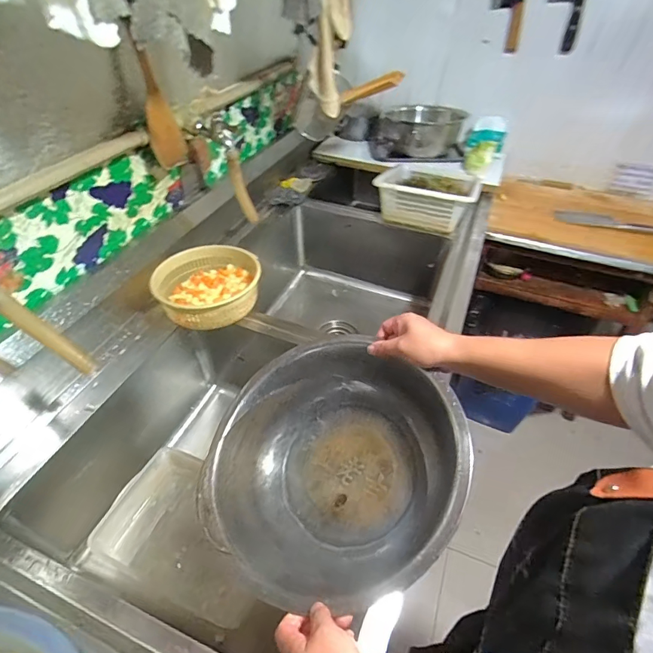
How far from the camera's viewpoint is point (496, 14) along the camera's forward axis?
3.885 ft

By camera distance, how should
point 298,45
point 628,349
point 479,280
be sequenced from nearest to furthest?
point 628,349
point 298,45
point 479,280

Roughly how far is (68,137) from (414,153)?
96.6 cm

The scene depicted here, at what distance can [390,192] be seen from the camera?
101.6 centimetres

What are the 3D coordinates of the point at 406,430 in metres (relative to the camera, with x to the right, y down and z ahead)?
(0.112, 0.145, 0.567)

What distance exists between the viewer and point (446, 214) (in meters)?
1.025

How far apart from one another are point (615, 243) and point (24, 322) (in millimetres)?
1356

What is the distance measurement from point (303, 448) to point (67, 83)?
2.084 ft

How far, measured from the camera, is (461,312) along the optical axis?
3.836ft

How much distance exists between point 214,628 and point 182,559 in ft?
0.405

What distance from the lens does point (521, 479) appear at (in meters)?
1.296

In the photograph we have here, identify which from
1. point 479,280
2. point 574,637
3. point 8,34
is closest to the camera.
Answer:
point 574,637

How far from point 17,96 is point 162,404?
0.577 metres

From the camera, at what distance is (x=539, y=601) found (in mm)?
238

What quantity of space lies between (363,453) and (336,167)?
1.045 m

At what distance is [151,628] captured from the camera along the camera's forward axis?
45.9 centimetres

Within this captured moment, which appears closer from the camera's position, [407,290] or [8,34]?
[8,34]

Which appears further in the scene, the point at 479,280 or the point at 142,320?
the point at 479,280

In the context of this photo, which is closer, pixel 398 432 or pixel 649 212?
pixel 398 432

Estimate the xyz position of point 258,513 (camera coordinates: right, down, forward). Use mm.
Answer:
(-85, 234, 511)

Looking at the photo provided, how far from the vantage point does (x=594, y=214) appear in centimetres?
123.0

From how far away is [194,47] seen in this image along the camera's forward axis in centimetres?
53.1

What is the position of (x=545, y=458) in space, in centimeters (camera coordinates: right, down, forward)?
(70.5, 42.6, 131.6)
